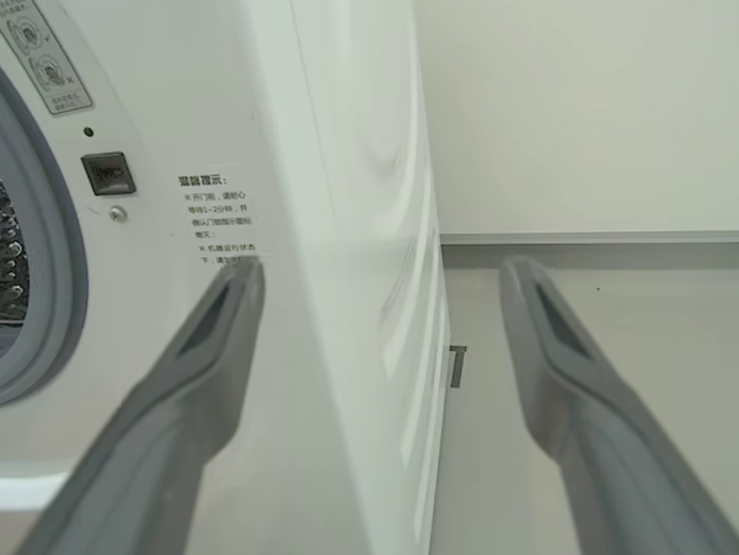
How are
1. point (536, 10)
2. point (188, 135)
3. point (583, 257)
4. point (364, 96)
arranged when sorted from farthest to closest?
point (583, 257)
point (536, 10)
point (364, 96)
point (188, 135)

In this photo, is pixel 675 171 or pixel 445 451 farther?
pixel 675 171

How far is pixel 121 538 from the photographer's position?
61 millimetres

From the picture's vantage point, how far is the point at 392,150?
0.496 meters

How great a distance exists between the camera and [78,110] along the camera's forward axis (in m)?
0.271

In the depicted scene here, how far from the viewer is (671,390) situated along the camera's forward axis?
0.746m

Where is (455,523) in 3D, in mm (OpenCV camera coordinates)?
(87, 254, 633)

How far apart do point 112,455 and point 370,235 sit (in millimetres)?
336

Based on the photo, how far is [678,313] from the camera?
2.839 ft

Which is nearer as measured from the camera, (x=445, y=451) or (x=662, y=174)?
(x=445, y=451)

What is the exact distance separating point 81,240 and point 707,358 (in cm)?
75.8

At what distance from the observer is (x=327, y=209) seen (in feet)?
1.007

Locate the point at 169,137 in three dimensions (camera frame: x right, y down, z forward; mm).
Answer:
(-85, -60, 250)

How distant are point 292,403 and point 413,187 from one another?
331 mm

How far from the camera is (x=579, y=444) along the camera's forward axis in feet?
0.260

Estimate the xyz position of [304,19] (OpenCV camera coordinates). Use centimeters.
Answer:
(-3.2, -12.2, 27.9)

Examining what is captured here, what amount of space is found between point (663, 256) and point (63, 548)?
41.41 inches

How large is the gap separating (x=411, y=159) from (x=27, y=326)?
37.4 cm

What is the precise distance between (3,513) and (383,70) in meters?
0.433

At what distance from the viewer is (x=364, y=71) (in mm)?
401

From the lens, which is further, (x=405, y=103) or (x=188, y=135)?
(x=405, y=103)

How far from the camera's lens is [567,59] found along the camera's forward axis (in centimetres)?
78.2

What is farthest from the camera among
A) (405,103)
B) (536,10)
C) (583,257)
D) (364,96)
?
(583,257)
